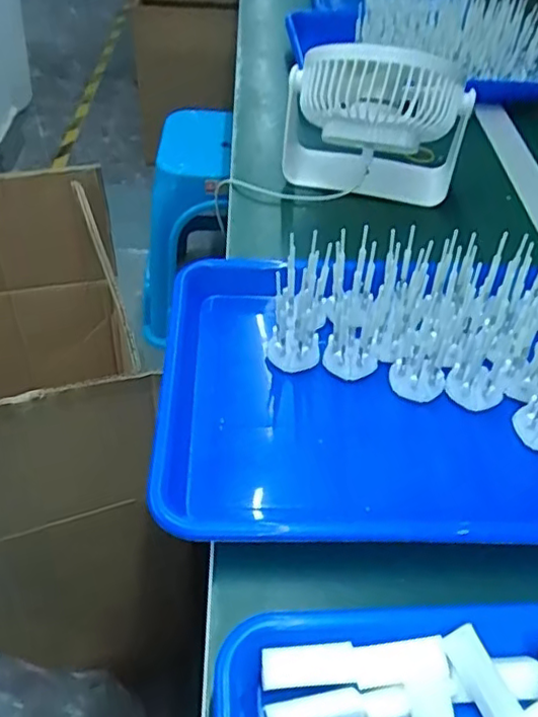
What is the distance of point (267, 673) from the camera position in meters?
0.323

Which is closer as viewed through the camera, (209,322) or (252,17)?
(209,322)

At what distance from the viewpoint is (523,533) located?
1.233 feet

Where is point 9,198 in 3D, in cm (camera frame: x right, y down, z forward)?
(-31.0, -19.1, 76.4)

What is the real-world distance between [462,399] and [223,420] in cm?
16.8

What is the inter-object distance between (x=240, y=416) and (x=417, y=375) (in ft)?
0.420

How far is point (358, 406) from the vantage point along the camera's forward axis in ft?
1.505

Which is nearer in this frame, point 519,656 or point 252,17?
point 519,656

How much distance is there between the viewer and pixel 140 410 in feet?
1.864

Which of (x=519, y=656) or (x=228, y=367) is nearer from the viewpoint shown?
(x=519, y=656)

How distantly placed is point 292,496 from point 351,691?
123 mm

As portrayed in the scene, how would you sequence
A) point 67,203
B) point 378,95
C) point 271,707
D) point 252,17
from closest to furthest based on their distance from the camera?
point 271,707 < point 378,95 < point 67,203 < point 252,17

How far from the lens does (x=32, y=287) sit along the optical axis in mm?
858

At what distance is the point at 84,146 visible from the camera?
198.3cm

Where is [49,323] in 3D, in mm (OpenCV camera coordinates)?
(-308, -49, 899)

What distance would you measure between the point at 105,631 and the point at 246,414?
0.456 metres

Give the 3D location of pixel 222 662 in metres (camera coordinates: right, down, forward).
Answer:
(-0.023, 0.149, 0.320)

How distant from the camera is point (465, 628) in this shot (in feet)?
1.067

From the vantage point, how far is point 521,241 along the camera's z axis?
48.7 cm

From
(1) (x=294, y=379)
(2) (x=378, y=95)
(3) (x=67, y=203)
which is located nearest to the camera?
(1) (x=294, y=379)

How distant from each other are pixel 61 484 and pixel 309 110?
0.422 metres

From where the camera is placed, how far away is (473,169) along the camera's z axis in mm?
631

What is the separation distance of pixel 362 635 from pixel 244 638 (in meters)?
0.059
